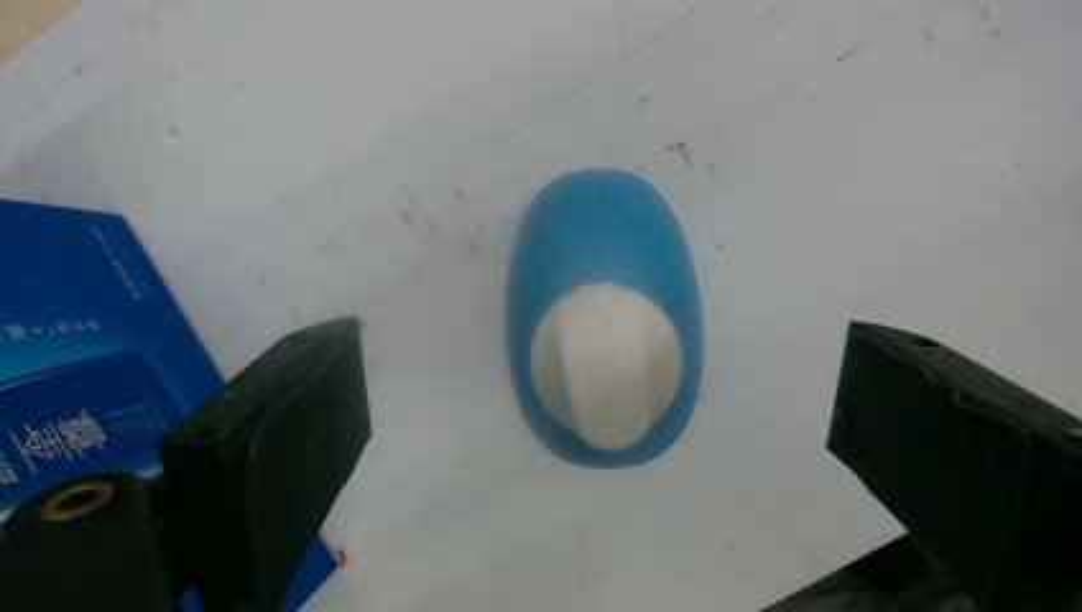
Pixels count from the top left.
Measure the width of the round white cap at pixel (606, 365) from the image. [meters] Best guess: 0.031 m.
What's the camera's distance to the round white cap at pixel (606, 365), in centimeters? Its depth is about 11.1 cm.
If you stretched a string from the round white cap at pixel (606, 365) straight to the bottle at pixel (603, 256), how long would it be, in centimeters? ~3.5 cm
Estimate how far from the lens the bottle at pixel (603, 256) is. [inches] Looks like 5.3 in.
